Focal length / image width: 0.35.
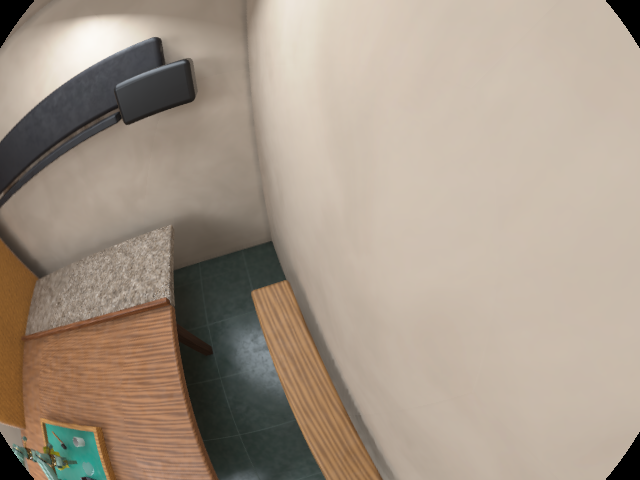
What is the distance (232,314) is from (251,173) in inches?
43.62

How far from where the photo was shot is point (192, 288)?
69.40 inches

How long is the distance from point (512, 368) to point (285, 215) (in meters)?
0.98

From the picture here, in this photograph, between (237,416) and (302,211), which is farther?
(237,416)

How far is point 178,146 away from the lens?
112.3 cm

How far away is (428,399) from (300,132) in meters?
0.62

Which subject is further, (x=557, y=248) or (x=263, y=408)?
(x=263, y=408)

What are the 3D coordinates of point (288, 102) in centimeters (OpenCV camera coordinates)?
(-8.4, -36.9, 52.1)

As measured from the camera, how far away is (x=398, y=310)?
31.8cm

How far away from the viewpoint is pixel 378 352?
0.43 metres

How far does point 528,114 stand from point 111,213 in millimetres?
1999

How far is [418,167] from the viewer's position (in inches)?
8.07

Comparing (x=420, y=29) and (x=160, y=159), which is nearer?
(x=420, y=29)

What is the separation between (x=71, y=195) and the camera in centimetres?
85.9

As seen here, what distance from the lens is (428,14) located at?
106 millimetres

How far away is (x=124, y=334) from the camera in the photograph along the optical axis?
2.585 ft

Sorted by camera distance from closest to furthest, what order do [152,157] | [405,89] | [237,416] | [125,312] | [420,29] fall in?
1. [420,29]
2. [405,89]
3. [125,312]
4. [152,157]
5. [237,416]

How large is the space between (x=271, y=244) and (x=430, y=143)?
2.03 meters

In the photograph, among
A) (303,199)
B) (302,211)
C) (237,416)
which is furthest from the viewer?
(237,416)

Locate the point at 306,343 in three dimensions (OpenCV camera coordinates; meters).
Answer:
(-0.063, 0.487, 0.980)

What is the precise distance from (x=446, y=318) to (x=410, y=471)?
672mm

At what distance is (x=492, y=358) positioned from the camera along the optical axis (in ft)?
0.51

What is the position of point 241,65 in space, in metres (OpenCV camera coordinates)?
(-0.437, -0.971, 0.933)
